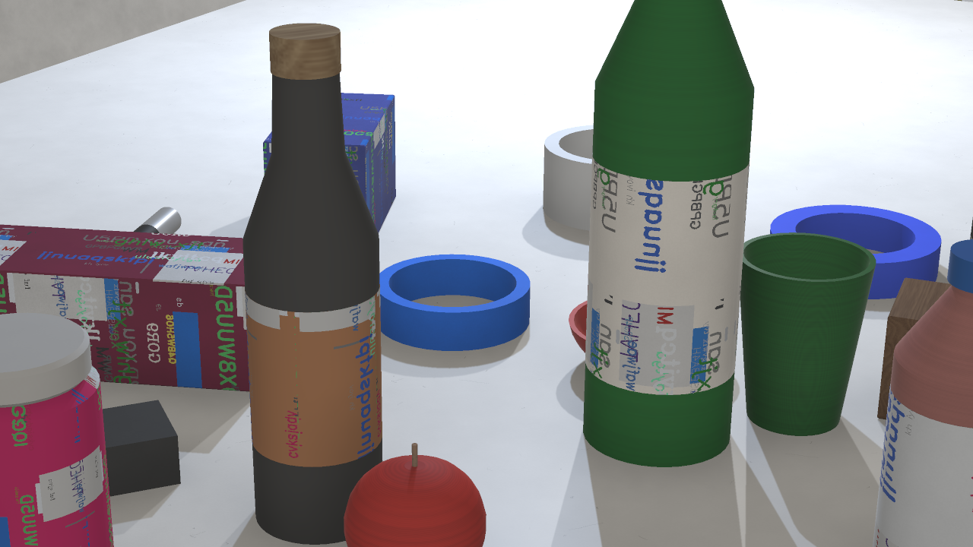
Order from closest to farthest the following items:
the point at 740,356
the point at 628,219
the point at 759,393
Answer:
1. the point at 628,219
2. the point at 759,393
3. the point at 740,356

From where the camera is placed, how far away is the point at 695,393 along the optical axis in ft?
2.720

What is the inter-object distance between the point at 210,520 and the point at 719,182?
0.938ft

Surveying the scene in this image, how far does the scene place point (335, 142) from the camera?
0.720 m

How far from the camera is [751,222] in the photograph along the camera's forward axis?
3.856 ft

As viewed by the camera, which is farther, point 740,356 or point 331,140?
point 740,356

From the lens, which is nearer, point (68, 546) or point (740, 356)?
point (68, 546)

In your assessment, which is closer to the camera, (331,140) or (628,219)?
(331,140)

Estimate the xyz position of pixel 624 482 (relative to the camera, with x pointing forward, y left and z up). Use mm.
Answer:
(826, -67, -102)

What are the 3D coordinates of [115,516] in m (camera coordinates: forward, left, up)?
(0.791, 0.174, -0.114)

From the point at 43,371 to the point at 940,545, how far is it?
371 mm

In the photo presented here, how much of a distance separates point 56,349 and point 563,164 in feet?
1.764

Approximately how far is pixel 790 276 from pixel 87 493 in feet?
1.299

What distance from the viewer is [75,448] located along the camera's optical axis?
67.7 centimetres

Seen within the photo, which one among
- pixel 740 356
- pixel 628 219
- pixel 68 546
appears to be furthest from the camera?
pixel 740 356

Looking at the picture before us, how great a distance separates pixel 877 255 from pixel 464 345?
0.274 meters

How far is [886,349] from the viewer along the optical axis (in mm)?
878

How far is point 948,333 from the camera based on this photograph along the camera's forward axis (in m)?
0.682

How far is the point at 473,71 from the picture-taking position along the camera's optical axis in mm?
1543

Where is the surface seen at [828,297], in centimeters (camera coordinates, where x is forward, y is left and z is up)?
(83.6, -16.9, -1.2)

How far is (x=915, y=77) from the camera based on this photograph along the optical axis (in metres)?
1.538

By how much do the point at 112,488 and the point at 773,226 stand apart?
1.594 ft

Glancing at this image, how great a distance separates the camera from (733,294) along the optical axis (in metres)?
0.826
